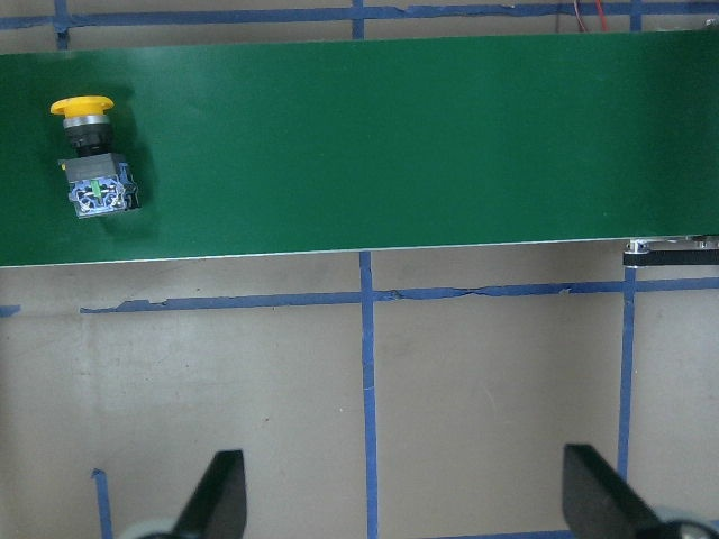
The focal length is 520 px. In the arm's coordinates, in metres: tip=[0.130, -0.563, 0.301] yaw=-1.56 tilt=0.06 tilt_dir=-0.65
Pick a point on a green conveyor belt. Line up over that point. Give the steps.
Green conveyor belt: pixel (371, 145)
Going straight down, the gripper lands at: (363, 313)
Error right in the image ≈ 0.005 m
Error up in the image ≈ 0.134 m
Image right, in the arm's axes = (cos(yaw), sin(yaw)) = (cos(-1.56), sin(-1.56)) = (0.011, -1.000)
Image up, in the arm's axes = (-sin(yaw), cos(yaw)) = (1.000, 0.011)
Move = error right · image right + error up · image up = 0.005 · (0.011, -1.000) + 0.134 · (1.000, 0.011) = (0.134, -0.004) m
Goal = tip + move = (0.130, -0.563) + (0.134, -0.004) = (0.264, -0.567) m
Length of the move = √(0.134² + (-0.004)²) = 0.134 m
Already lined up (within 0.02 m)? 0.134 ≥ 0.02, so no
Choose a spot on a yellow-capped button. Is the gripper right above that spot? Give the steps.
Yellow-capped button: pixel (83, 106)
Going straight down, the gripper lands at: (363, 313)
Error right in the image ≈ -0.190 m
Error up in the image ≈ 0.160 m
Image right, in the arm's axes = (cos(yaw), sin(yaw)) = (cos(-1.56), sin(-1.56)) = (0.011, -1.000)
Image up, in the arm's axes = (-sin(yaw), cos(yaw)) = (1.000, 0.011)
Move = error right · image right + error up · image up = -0.190 · (0.011, -1.000) + 0.160 · (1.000, 0.011) = (0.158, 0.192) m
Goal = tip + move = (0.130, -0.563) + (0.158, 0.192) = (0.288, -0.371) m
Length of the move = √(0.158² + 0.192²) = 0.249 m
Lined up (within 0.02 m)? 0.249 ≥ 0.02, so no
